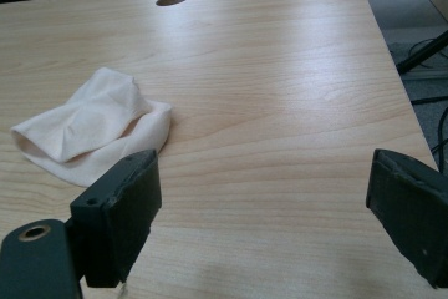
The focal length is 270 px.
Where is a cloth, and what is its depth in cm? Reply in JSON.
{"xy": [110, 123], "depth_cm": 18.1}
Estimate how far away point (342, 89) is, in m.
0.191
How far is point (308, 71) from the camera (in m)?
0.212
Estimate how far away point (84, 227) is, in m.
0.064
